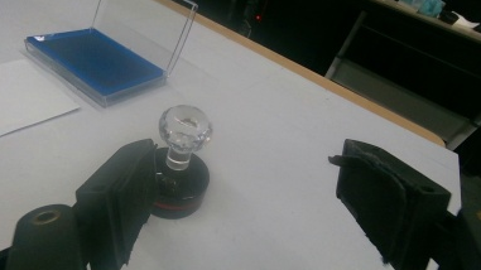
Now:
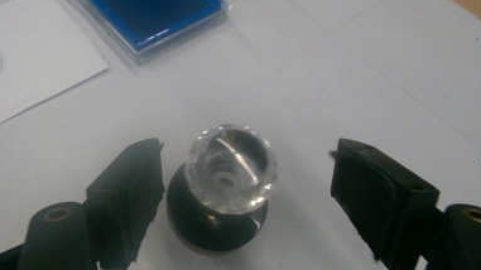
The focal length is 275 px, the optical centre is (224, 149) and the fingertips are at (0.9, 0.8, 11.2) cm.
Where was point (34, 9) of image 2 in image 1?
[14, 71]
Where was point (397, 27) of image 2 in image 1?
[281, 92]
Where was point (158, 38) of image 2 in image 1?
[119, 89]
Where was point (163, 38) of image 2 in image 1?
[123, 89]
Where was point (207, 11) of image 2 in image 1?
[153, 76]
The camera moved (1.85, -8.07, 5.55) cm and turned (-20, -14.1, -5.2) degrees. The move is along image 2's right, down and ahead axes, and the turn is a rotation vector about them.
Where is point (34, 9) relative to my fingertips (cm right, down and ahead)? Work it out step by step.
Same point in image 1: (14, 71)
Lens distortion: small
With the camera's turn undone = (14, 71) rotated by (20, 14.1, 5.2) degrees = (92, -45)
Disparity in x = 92 - 34 = 58 px
Pixels from centre = 92 - 224 = -132 px
Depth = (focal length · move right - pixels from centre · move ahead) / disparity = (275 · 1.85 - (-132) · 5.55) / 58 = (508.75 - (-732.6)) / 58 = 1241.35 / 58 = 21.4 cm
Right of the camera ≈ -15.0 cm
Down from the camera ≈ -11.1 cm
Offset = (right, down, depth) - fingertips = (-15.0, -11.1, 21.4) - (0.9, 0.8, 11.2) = (-15.9, -11.9, 10.2) cm
Is that point where the fingertips would close? no
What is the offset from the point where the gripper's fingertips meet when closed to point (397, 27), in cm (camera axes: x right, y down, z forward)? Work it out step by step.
Same point in image 1: (281, 92)
Lens distortion: small
With the camera's turn undone = (281, 92) rotated by (20, 14.1, 5.2) degrees = (385, -23)
Disparity in y = -23 - 27 = -50 px
Pixels from centre = -23 - 149 = -172 px
Depth = (focal length · move down - pixels from centre · move ahead) / disparity = (275 · (-8.07) - (-172) · 5.55) / (-50) = (-2219.25 - (-954.6)) / (-50) = -1264.65 / (-50) = 25.3 cm
Right of the camera ≈ 16.1 cm
Down from the camera ≈ -11.4 cm
Offset = (right, down, depth) - fingertips = (16.1, -11.4, 25.3) - (0.9, 0.8, 11.2) = (15.2, -12.2, 14.1) cm
Is that point where the fingertips would close? no
